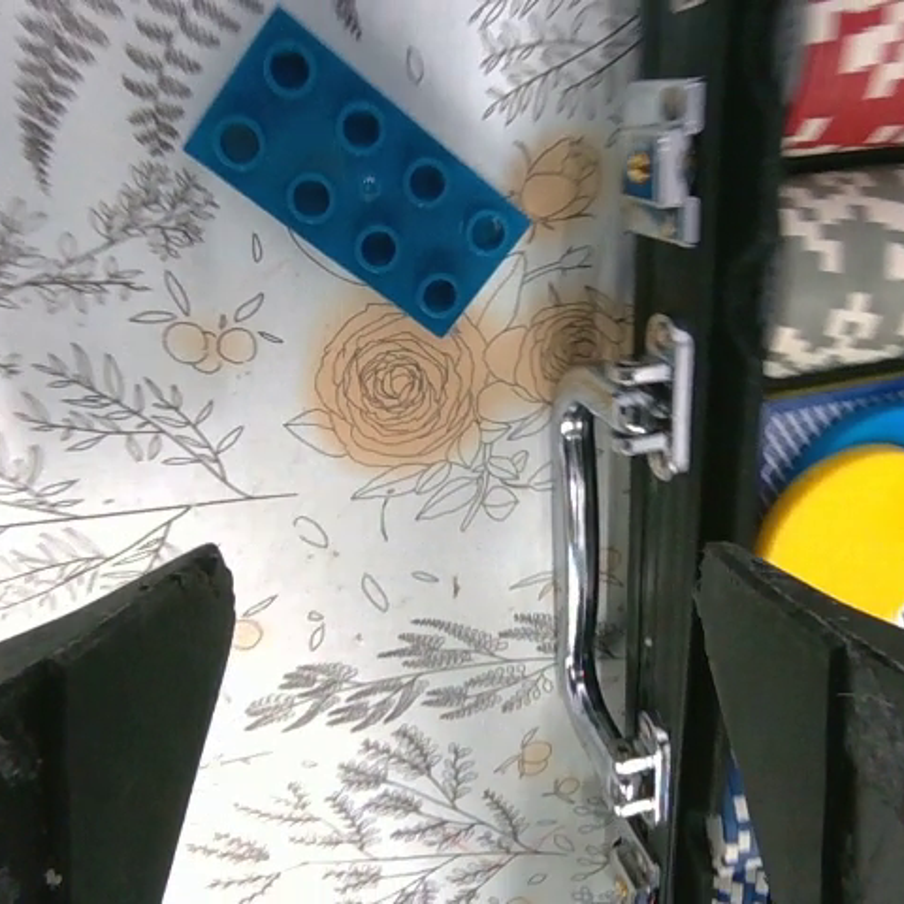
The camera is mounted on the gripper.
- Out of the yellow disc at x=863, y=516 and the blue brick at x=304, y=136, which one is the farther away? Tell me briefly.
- That would be the yellow disc.
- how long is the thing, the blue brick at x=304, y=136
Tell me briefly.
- Roughly 0.062 m.
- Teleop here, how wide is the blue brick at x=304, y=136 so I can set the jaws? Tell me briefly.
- I'd estimate 0.031 m.
